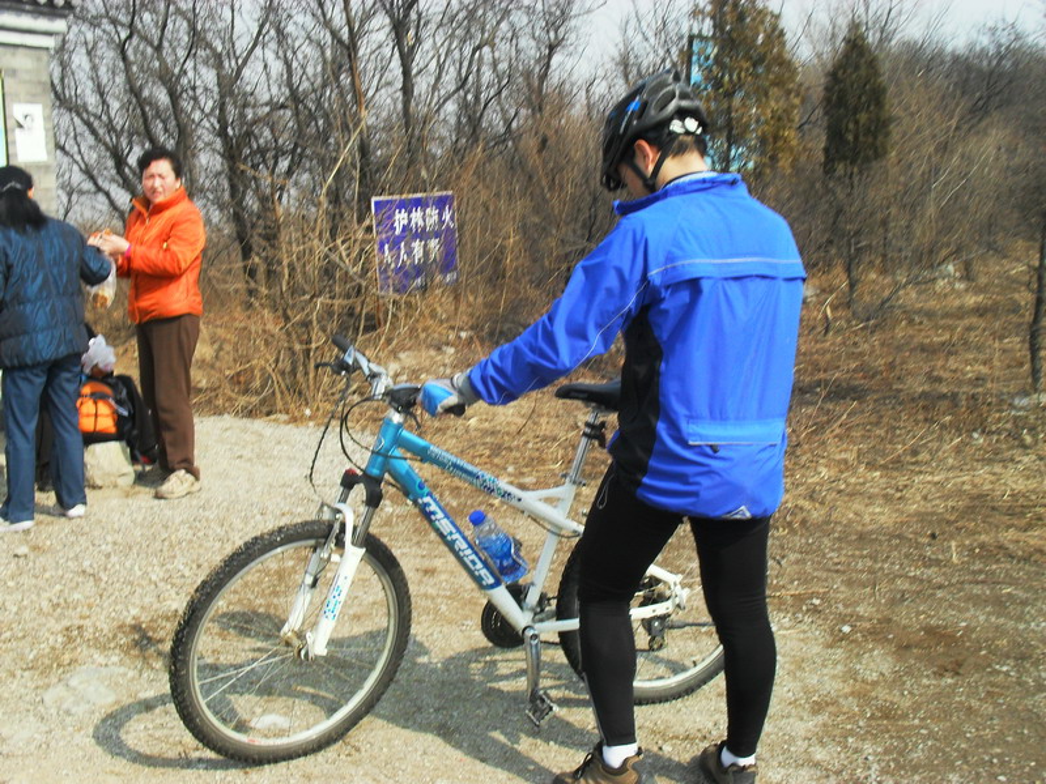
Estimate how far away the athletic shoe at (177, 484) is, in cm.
598.0
